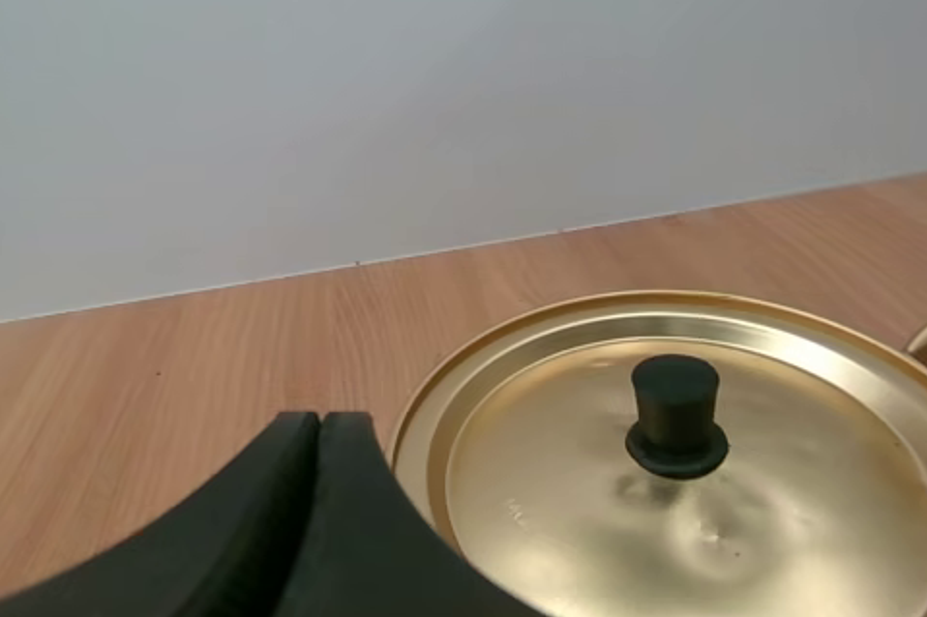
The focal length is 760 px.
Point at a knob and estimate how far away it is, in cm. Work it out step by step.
Location: (676, 416)
Endpoints: (677, 354), (677, 478)
Apparent span = 478 - 354 = 124 px
Actual span ≈ 3.4 cm
Distance from the camera = focal length · actual span / apparent span = 760 · 3.4 / 124 = 20.8 cm
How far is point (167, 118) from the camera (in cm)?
45.2
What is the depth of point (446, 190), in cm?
48.9
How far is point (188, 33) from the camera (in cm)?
43.0
